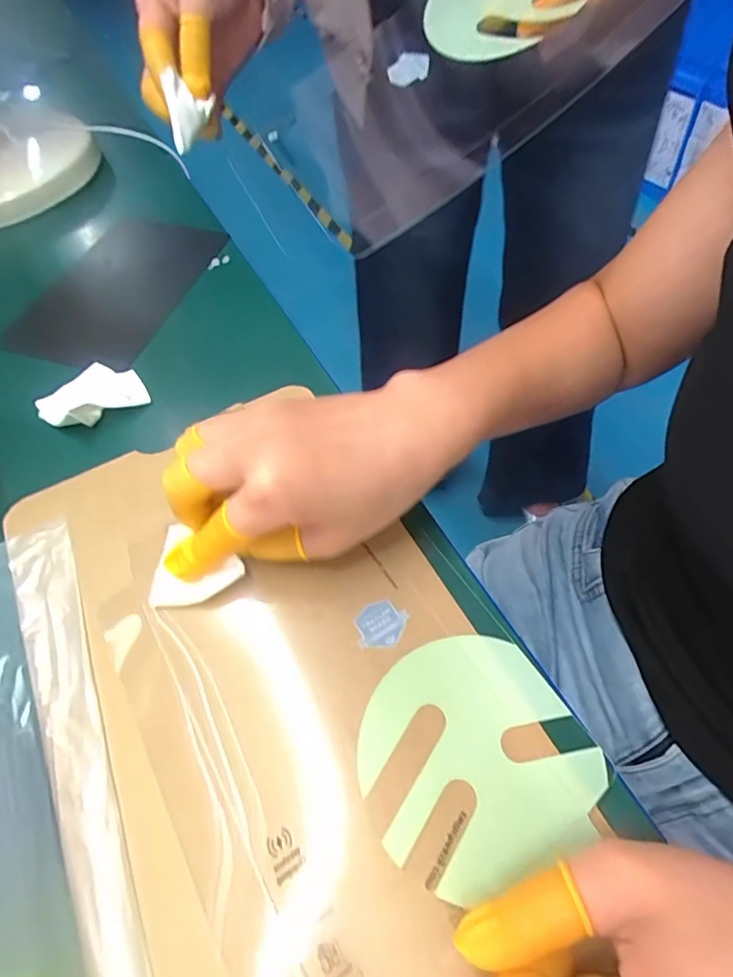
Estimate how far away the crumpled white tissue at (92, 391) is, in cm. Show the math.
Edges: (38, 416), (139, 377)
True size ≈ 6.8 cm
Size in pixels = √((139 - 38)² + (416 - 377)²) = 108 px
Focal length ≈ 520 px
Distance from the camera = focal length · true size / size in pixels = 520 · 6.8 / 108 = 32.7 cm
